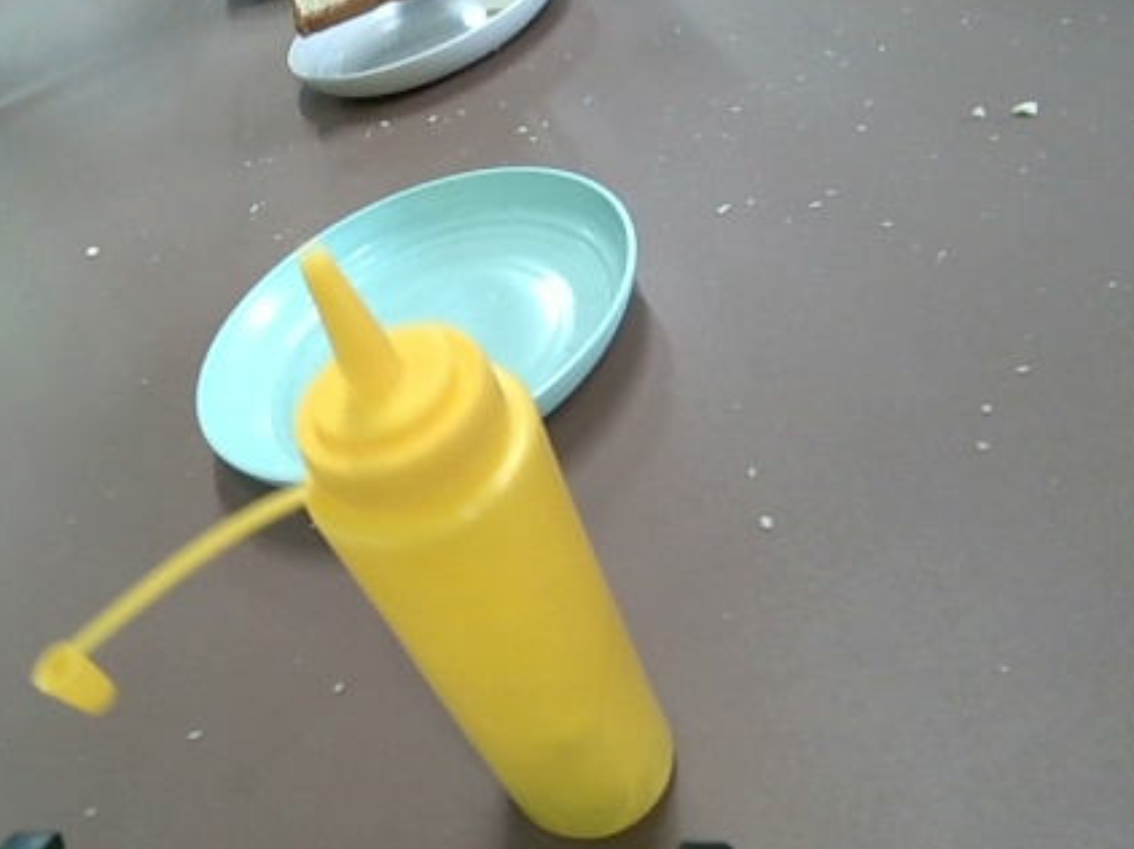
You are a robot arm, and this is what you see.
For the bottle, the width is 5 centimetres.
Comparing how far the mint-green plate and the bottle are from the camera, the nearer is the bottle.
